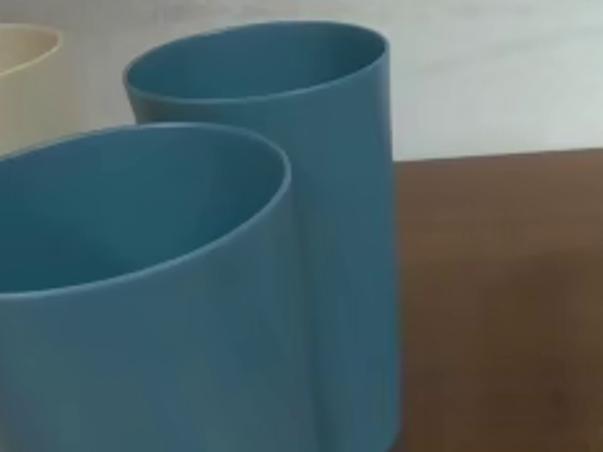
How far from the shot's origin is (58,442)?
0.639 ft

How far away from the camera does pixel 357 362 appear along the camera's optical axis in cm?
32.2

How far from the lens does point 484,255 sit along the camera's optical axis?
0.487m

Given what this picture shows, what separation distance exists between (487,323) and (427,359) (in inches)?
1.65

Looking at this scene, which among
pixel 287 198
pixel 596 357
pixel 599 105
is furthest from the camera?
pixel 599 105

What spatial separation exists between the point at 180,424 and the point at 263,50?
193mm

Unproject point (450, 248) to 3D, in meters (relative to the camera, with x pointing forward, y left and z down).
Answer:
(0.503, -0.091, 0.013)

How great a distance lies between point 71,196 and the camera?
265 mm

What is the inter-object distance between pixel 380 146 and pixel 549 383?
0.152 metres

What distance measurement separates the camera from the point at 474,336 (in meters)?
0.417

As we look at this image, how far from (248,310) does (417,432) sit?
192mm

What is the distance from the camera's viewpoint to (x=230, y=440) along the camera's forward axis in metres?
0.204

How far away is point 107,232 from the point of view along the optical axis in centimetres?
27.0

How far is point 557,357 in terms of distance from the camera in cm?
39.2

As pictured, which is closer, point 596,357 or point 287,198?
point 287,198

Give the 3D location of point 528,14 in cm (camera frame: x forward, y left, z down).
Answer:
(58.4, -16.0, -15.0)

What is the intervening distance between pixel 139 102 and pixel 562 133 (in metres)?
0.405

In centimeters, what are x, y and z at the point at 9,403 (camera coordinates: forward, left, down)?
(19.3, 6.1, 3.8)

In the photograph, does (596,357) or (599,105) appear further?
(599,105)

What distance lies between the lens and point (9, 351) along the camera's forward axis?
0.607 ft

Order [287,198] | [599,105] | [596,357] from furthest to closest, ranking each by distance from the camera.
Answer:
[599,105], [596,357], [287,198]

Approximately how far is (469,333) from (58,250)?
0.734 feet
